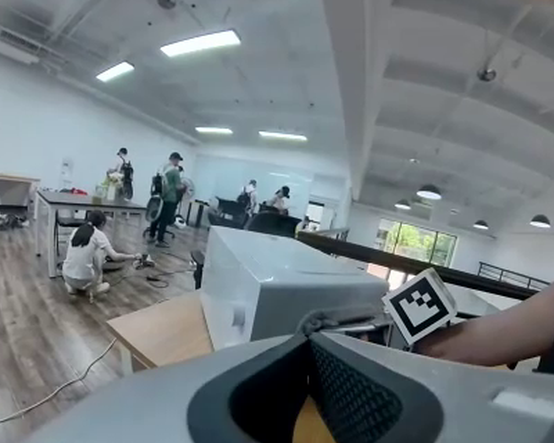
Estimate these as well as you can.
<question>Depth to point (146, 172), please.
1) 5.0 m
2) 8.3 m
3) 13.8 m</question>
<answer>1</answer>
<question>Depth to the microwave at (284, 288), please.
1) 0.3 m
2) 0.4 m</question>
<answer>1</answer>
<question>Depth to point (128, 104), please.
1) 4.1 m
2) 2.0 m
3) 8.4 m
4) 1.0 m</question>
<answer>1</answer>
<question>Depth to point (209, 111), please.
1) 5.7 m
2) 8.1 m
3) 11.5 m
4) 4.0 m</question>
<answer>1</answer>
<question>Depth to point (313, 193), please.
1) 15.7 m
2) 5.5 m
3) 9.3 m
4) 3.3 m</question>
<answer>2</answer>
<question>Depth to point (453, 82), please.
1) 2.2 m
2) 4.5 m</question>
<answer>1</answer>
